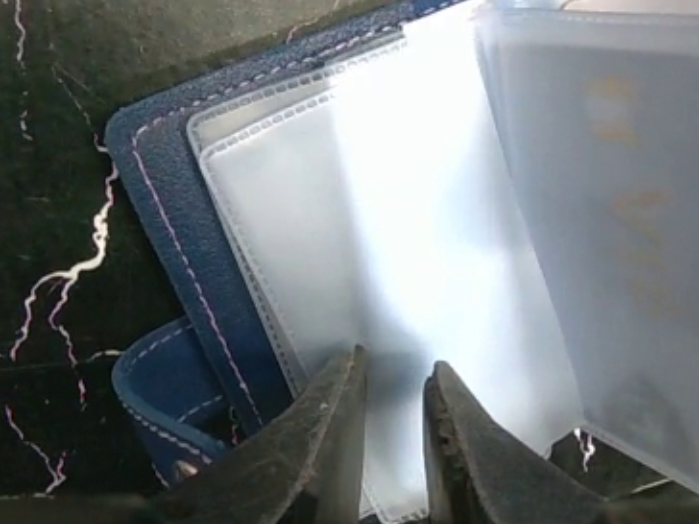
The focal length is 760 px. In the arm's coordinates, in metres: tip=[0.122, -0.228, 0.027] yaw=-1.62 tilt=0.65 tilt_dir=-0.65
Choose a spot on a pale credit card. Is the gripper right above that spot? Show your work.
Pale credit card: pixel (646, 181)
Going straight down, the gripper lands at: (390, 375)
Gap right in the picture ~ 0.032 m
Gap up in the picture ~ 0.043 m
Picture right, in the arm's axes = (cos(yaw), sin(yaw)) = (cos(-1.62), sin(-1.62)) = (-0.049, -0.999)
Picture up, in the arm's axes = (-sin(yaw), cos(yaw)) = (0.999, -0.049)
Move = gap right * picture right + gap up * picture up = 0.032 * (-0.049, -0.999) + 0.043 * (0.999, -0.049) = (0.041, -0.034) m
New position = tip + move = (0.122, -0.228) + (0.041, -0.034) = (0.163, -0.262) m
Distance to move = sqrt(0.041**2 + (-0.034)**2) = 0.053 m
Lined up (within 0.02 m)? 0.053 >= 0.02, so no
